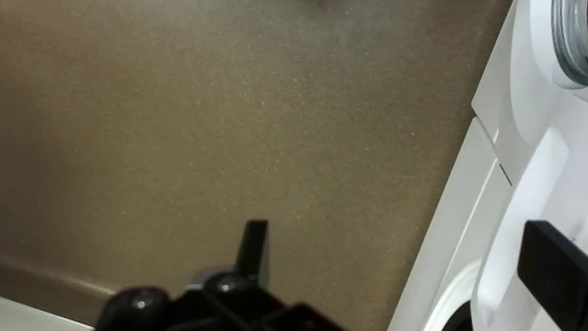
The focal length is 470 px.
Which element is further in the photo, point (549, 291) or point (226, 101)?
point (226, 101)

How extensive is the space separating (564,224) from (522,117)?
0.309 m

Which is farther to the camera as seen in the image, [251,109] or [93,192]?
[93,192]

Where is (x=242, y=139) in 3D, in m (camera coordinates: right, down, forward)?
(-0.118, -0.061, 1.089)

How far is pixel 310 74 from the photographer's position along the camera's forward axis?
3.309 ft

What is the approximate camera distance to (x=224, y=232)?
1187 mm

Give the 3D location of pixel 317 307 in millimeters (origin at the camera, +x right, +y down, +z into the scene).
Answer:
(63, 372, 1210)

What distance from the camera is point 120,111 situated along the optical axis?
1127 millimetres

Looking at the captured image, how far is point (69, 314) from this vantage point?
125.4 centimetres

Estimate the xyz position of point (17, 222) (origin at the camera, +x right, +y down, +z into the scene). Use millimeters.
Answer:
(-763, 158, 1305)

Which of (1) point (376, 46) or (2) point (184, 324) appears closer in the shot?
(2) point (184, 324)

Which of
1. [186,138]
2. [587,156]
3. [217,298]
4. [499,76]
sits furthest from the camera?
[186,138]

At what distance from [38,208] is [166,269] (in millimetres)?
381

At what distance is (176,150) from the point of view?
1133mm

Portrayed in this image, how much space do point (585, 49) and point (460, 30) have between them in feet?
1.450

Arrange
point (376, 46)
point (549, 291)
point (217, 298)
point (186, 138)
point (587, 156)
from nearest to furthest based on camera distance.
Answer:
point (217, 298)
point (549, 291)
point (587, 156)
point (376, 46)
point (186, 138)

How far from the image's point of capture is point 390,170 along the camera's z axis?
1.042 meters

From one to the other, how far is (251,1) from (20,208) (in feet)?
2.804

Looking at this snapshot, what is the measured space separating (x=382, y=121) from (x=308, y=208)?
0.273 metres

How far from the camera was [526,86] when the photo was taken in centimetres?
50.5

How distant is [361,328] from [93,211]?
770 mm

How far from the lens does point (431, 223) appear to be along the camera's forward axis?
3.441ft

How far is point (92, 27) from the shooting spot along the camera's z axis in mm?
1072
